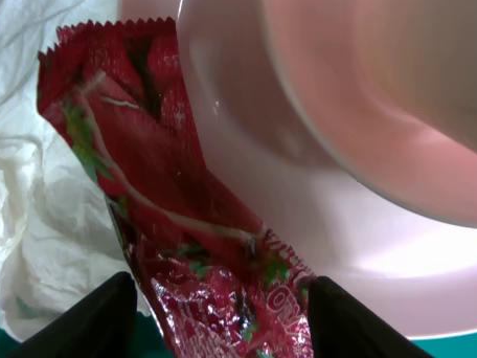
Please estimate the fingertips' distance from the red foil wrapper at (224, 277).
The gap is 0.7 centimetres.
